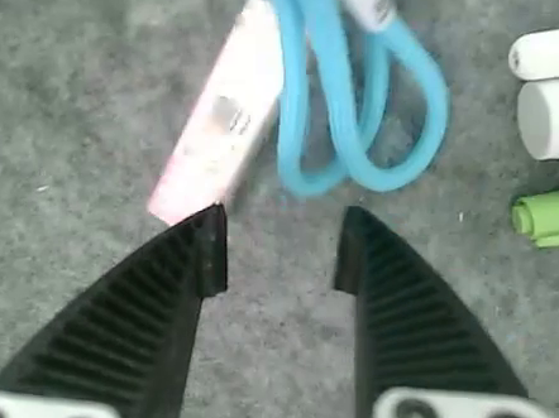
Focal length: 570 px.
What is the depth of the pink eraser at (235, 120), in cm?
14.4
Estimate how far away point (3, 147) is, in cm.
15.1
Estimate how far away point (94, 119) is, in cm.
14.8
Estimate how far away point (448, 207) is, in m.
0.159
